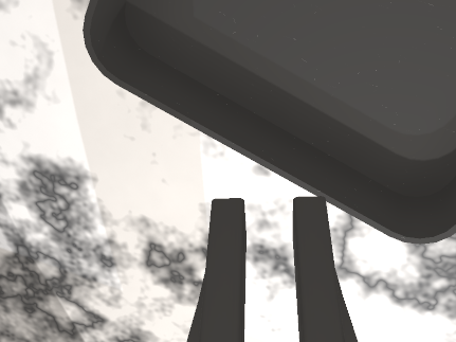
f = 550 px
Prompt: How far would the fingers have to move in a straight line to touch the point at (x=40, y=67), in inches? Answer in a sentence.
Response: The fingertips are 12.9in from the point at (x=40, y=67).

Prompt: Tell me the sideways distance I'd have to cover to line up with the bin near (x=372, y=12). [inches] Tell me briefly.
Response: About 2.6in right.

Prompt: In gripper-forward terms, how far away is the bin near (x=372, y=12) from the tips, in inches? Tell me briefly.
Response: Approximately 8.5in.

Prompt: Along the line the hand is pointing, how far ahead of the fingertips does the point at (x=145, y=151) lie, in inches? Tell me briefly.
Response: About 9.1in.

